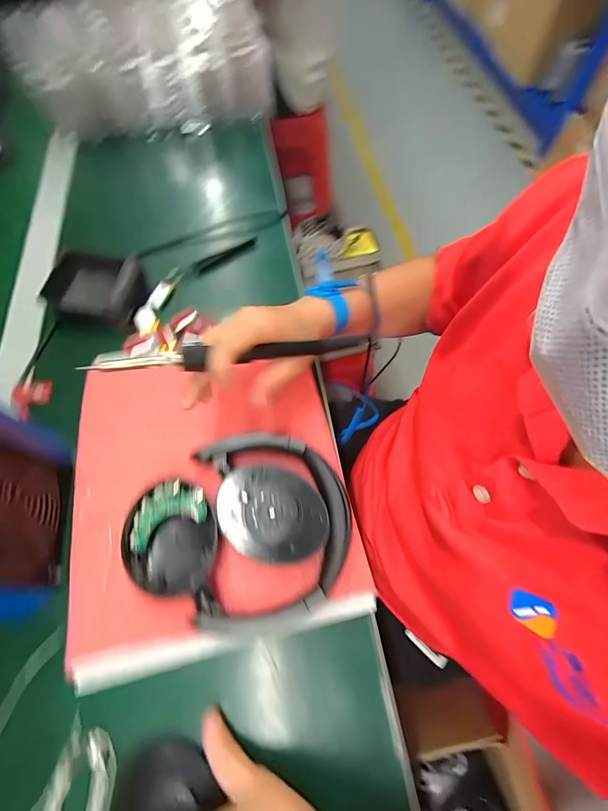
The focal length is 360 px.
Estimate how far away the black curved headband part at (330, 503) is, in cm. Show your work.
Opposite edges: (258, 432), (258, 628)
Real size ≈ 15.8 cm
Apparent size = 628 − 432 = 196 px
Depth = focal length × real size / apparent size = 360 × 15.8 / 196 = 29.0 cm
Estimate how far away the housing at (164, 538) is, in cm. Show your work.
Opposite edges: (169, 479), (169, 597)
Real size ≈ 9.4 cm
Apparent size = 597 − 479 = 118 px
Depth = focal length × real size / apparent size = 360 × 9.4 / 118 = 28.7 cm
